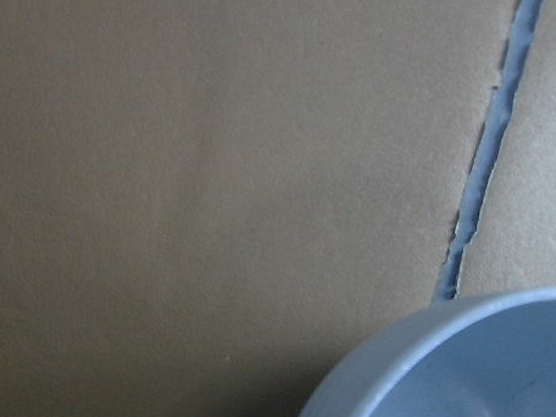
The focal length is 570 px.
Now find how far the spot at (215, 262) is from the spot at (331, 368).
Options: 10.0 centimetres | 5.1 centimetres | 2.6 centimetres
5.1 centimetres
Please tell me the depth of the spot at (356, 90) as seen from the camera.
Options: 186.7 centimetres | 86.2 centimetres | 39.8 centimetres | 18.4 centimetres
18.4 centimetres
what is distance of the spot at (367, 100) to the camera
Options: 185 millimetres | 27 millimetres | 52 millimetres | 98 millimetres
185 millimetres
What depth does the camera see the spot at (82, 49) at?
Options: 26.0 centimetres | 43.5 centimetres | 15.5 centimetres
15.5 centimetres
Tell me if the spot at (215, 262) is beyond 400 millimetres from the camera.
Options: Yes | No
No
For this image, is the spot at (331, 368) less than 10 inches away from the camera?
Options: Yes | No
Yes
